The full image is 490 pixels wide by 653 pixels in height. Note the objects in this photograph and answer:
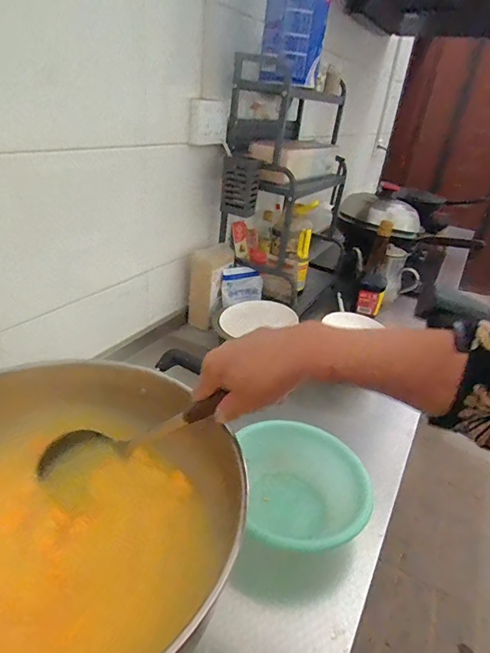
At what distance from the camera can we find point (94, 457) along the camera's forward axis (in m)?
0.473

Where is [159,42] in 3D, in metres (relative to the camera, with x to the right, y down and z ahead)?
(-0.158, -0.526, 0.766)

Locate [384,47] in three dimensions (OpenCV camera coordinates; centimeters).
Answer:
(62.9, -125.7, 186.3)

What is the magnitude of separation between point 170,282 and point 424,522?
1.258 metres

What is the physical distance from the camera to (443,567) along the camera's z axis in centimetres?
141.6

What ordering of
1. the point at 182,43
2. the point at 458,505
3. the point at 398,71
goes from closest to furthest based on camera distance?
the point at 182,43 → the point at 458,505 → the point at 398,71

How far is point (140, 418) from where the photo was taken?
50.3 cm

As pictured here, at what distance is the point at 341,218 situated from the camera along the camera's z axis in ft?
4.621

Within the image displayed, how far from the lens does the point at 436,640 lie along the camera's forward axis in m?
1.197

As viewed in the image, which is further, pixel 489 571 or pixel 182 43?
pixel 489 571

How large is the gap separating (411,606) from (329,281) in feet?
3.382

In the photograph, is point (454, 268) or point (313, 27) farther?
point (454, 268)

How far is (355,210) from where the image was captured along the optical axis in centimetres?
139.7

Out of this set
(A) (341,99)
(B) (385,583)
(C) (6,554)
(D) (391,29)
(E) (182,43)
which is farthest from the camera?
(D) (391,29)

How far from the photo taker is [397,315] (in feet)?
4.642

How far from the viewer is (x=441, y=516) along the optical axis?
146.2 centimetres

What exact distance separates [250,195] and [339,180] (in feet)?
1.333

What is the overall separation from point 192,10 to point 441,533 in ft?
5.514

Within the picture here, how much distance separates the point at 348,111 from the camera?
198.1 cm

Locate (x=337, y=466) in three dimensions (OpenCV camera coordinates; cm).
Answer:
(13.9, 21.0, 62.2)

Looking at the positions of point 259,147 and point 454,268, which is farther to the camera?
point 454,268

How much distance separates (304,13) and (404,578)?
5.095 feet

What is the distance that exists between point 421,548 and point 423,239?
3.573ft
